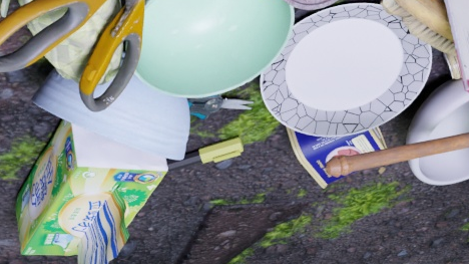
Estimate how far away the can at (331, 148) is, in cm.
111.3
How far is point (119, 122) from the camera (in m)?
0.833
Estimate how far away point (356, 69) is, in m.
0.990
